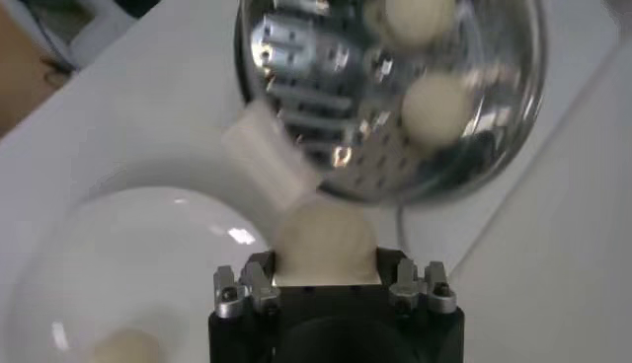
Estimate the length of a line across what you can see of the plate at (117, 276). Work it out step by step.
Actual size ≈ 17.8 cm
Edge pixels: (134, 190), (135, 329)
Size in the image = √((135 - 134)² + (329 - 190)²) = 139 px
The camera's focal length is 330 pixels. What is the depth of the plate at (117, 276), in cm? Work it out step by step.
Distance = focal length × actual size / size in the image = 330 × 17.8 / 139 = 42.3 cm
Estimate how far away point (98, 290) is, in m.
0.40
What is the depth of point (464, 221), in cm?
55.3
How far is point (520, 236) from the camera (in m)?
0.59
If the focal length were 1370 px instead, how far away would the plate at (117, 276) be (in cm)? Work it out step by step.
Distance = focal length × actual size / size in the image = 1370 × 17.8 / 139 = 175.4 cm
